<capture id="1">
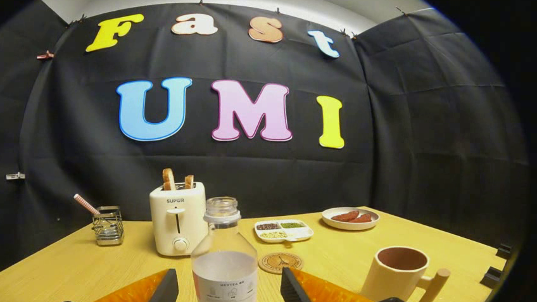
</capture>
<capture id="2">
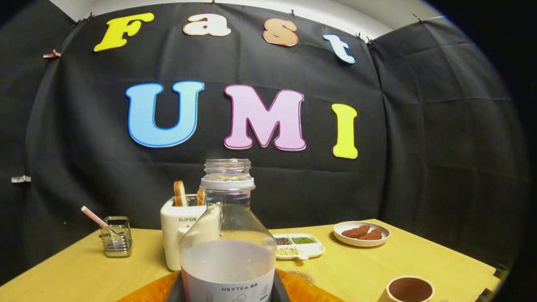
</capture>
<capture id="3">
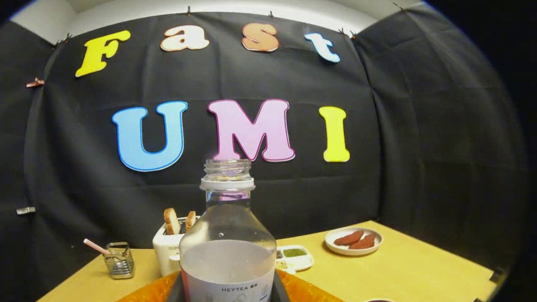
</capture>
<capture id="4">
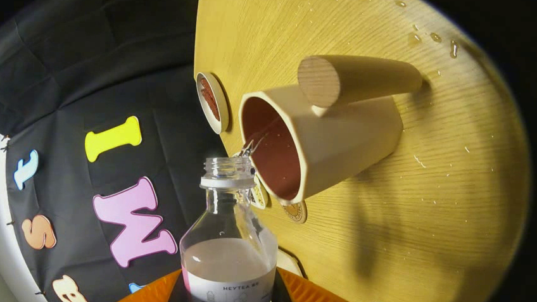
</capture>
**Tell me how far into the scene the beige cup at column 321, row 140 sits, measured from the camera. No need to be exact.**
Around 3 in

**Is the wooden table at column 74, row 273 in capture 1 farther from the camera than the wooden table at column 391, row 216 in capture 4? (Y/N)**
Y

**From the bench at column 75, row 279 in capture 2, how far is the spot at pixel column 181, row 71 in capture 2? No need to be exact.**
Around 35 in

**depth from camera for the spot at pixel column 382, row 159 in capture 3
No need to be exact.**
Around 43 in

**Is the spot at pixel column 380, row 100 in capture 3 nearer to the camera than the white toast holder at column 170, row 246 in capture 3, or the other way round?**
The white toast holder at column 170, row 246 in capture 3

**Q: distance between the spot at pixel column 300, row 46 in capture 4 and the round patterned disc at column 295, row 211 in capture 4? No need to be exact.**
Around 11 in

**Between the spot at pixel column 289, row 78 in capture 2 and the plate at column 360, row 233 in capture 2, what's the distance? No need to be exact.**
Around 31 in

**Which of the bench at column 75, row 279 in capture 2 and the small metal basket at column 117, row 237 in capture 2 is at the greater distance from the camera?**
The small metal basket

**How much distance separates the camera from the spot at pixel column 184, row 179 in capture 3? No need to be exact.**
Around 28 in

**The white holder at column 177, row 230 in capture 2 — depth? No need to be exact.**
Around 14 in

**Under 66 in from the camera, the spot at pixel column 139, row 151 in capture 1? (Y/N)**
Y

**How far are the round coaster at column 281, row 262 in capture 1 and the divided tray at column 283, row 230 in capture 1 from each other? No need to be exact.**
Around 6 in

